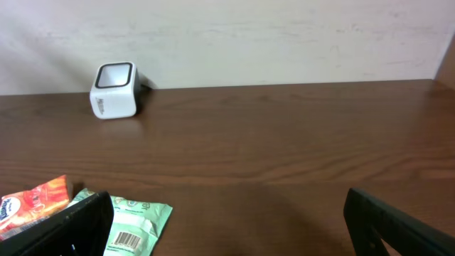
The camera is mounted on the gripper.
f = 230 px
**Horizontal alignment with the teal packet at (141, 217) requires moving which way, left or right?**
That's left.

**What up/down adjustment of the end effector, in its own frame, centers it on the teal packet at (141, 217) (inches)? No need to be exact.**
Move 5 inches down.

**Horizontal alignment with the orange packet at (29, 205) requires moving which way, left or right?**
That's left.

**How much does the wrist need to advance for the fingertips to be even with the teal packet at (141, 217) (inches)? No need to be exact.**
Still 5 inches.

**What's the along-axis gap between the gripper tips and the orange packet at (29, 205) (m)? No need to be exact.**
0.13 metres.

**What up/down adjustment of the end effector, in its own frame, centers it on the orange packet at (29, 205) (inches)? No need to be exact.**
It's 5 inches down.

